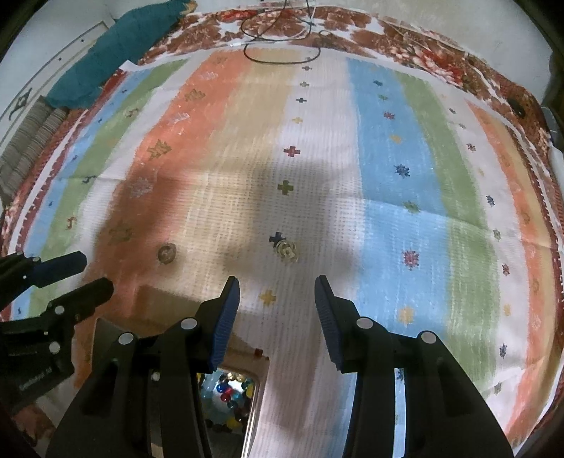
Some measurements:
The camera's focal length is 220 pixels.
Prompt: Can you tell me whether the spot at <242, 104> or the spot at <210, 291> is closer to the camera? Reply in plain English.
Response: I'd say the spot at <210, 291>.

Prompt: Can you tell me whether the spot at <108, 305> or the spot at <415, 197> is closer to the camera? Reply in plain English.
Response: I'd say the spot at <108, 305>.

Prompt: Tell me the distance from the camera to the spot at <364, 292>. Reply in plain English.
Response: That's 186 mm.

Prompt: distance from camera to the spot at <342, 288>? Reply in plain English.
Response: I'd estimate 189 mm.

